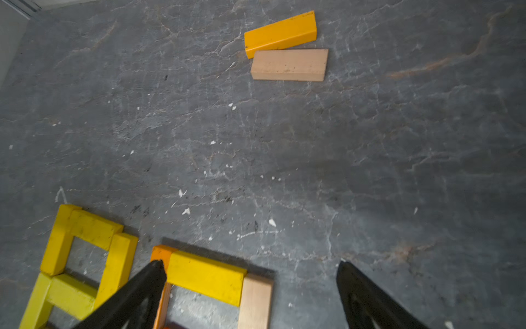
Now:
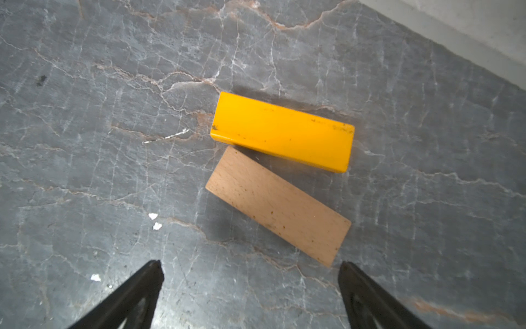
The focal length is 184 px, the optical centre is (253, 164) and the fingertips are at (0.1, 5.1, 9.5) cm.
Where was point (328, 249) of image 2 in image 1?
[320, 65]
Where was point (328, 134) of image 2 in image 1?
[301, 19]
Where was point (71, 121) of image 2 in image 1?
[182, 86]
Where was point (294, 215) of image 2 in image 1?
[297, 60]
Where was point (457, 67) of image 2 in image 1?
out of view
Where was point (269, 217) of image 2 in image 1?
[285, 67]
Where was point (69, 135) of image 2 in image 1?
[183, 91]
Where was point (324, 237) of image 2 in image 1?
[316, 61]
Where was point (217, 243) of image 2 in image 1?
[265, 101]
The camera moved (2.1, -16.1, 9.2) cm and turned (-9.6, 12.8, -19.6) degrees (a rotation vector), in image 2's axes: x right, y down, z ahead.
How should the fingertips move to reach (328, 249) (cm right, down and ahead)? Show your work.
Match in image 1: (320, 65)
Lens distortion: small, but non-square pixels can throw off triangulation
Estimated depth ~ 11.0 cm
Right of the camera ~ 4.5 cm
Down from the camera ~ 4.7 cm
From the fingertips = (right, down, depth) - fingertips = (4.5, 4.7, 11.0) - (0.1, 5.1, 9.5) = (4.4, -0.4, 1.5) cm
Between the fingers? no
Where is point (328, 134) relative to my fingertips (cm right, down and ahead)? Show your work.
Match in image 1: (301, 19)
Lens distortion: small, but non-square pixels can throw off triangulation
Estimated depth ~ 11.6 cm
Right of the camera = (x - centre x) * depth / focal length = (328 - 253) * 11.6 / 184 = 4.7 cm
Down from the camera = (y - centre y) * depth / focal length = (134 - 164) * 11.6 / 184 = -1.9 cm
From the fingertips = (right, down, depth) - fingertips = (4.7, -1.9, 11.6) - (0.1, 5.1, 9.5) = (4.6, -7.0, 2.1) cm
Between the fingers? no
